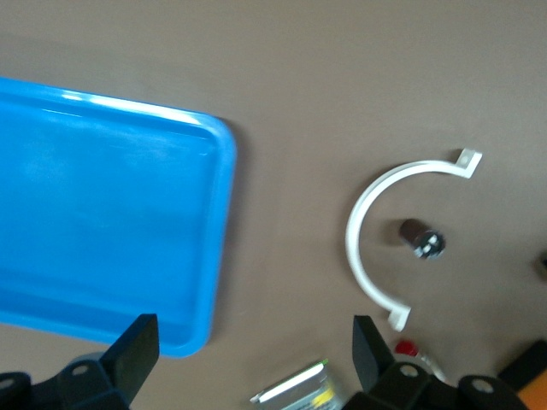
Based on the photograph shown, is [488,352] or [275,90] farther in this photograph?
[488,352]

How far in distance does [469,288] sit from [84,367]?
0.378 meters

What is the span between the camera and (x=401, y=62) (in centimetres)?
32.2

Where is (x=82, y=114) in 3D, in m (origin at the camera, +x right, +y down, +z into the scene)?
(-0.203, -0.099, 0.344)

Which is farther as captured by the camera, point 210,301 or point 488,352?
point 488,352

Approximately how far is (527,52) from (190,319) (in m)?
0.444

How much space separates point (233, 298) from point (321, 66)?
26.7cm

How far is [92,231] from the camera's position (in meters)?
0.372

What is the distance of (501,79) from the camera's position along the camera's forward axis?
319mm

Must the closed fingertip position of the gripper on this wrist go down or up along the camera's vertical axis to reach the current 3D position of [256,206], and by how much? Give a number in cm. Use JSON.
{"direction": "up", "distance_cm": 6.5}

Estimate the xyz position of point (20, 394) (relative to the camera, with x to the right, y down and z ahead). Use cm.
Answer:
(-7.4, 5.4, 9.6)

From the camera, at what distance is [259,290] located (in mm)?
376

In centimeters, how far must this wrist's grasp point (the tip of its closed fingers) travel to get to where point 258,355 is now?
25.5

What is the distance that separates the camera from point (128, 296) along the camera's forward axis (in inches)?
15.15

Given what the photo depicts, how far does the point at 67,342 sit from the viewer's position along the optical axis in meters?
0.403

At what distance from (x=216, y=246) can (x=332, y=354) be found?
0.623 ft

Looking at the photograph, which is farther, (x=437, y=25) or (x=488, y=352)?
(x=488, y=352)

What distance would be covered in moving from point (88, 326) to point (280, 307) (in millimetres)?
219

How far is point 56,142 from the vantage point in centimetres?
35.5

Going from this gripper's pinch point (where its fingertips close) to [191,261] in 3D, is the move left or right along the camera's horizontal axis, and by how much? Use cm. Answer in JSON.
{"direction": "left", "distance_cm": 8.4}

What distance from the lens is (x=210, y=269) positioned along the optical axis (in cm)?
34.3

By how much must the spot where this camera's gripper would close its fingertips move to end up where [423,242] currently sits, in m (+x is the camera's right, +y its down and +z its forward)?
(0.148, -0.031, 0.145)

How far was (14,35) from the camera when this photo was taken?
337 mm

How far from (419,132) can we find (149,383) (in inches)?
16.82

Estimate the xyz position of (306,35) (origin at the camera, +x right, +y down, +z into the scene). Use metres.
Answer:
(0.029, -0.169, 0.322)
